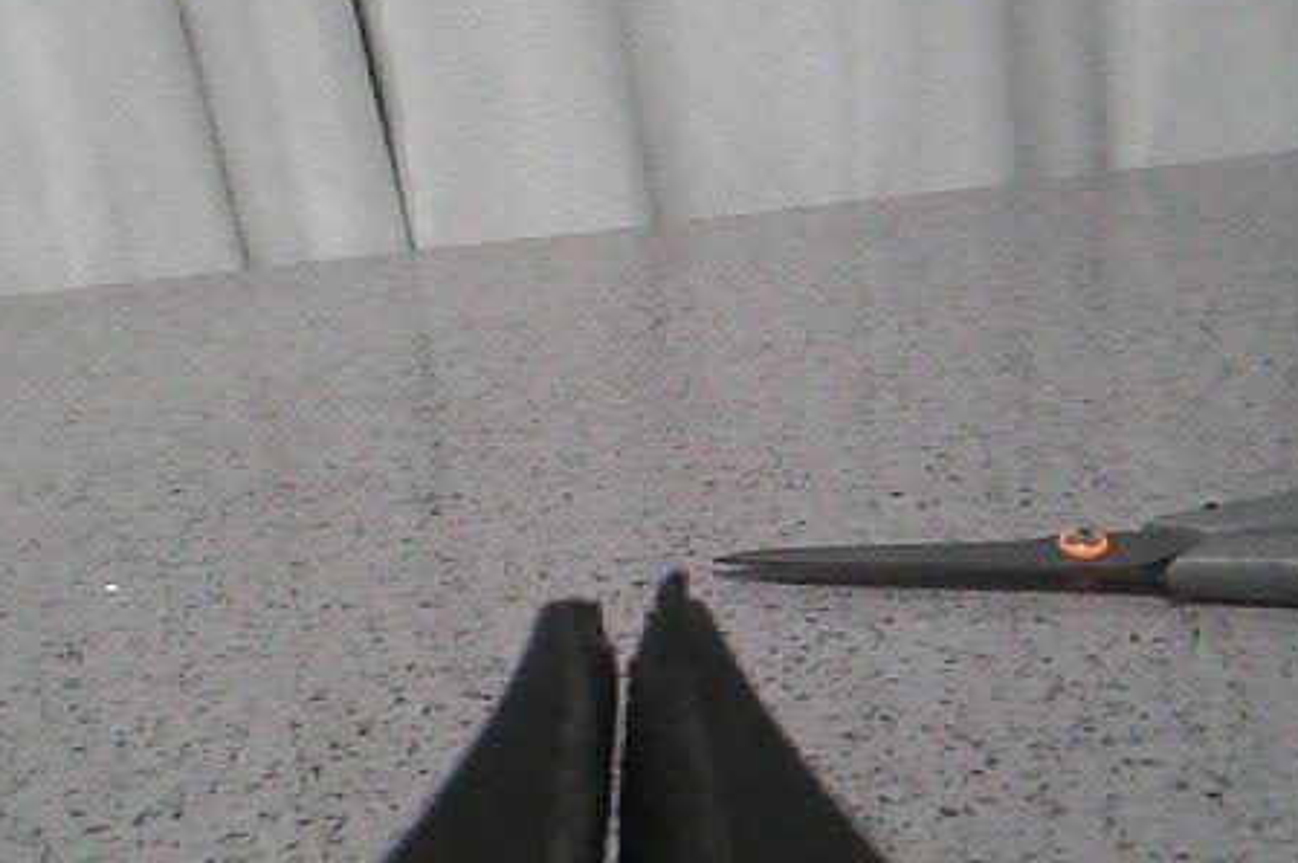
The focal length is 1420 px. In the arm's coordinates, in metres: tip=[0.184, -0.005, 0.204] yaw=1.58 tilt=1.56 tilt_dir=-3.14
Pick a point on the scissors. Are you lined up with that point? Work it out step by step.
Scissors: at (1200, 557)
Going straight down, the gripper lands: below the image
Gap right in the image ≈ 0.116 m
Gap up in the image ≈ 0.161 m
Image right, in the arm's axes = (cos(yaw), sin(yaw)) = (cos(1.58), sin(1.58)) = (-0.009, 1.000)
Image up, in the arm's axes = (-sin(yaw), cos(yaw)) = (-1.000, -0.009)
Move = gap right × image right + gap up × image up = 0.116 × (-0.009, 1.000) + 0.161 × (-1.000, -0.009) = (-0.162, 0.115) m
Goal = tip + move = (0.184, -0.005) + (-0.162, 0.115) = (0.022, 0.110) m
Length of the move = √((-0.162)² + 0.115²) = 0.199 m
Lined up (within 0.02 m)? 0.199 ≥ 0.02, so no
